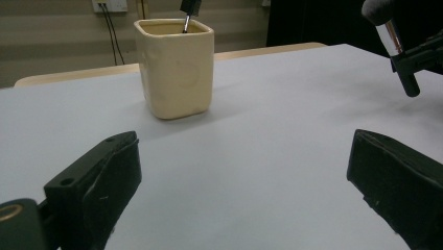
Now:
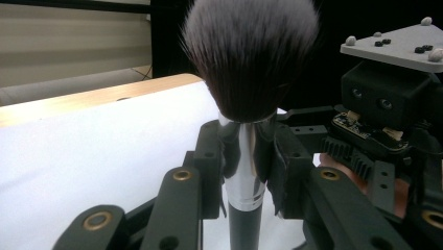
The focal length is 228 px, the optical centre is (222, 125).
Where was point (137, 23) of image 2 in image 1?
[254, 9]
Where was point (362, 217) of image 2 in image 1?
on the gripper
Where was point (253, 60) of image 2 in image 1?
moved
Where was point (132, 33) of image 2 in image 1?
[248, 19]
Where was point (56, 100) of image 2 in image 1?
[228, 53]
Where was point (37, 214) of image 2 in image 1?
[253, 98]
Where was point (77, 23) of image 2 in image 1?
[208, 12]
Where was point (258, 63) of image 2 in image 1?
out of view
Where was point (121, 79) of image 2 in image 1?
hidden
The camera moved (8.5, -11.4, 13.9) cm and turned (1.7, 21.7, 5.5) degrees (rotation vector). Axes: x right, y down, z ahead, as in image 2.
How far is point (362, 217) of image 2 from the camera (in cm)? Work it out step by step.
In image 1: it moves with the camera, so can't triangulate
Depth by eye ≈ 5.2 cm
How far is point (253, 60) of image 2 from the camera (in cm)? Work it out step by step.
In image 1: it moved, so can't triangulate
Depth by eye ≈ 6.6 cm
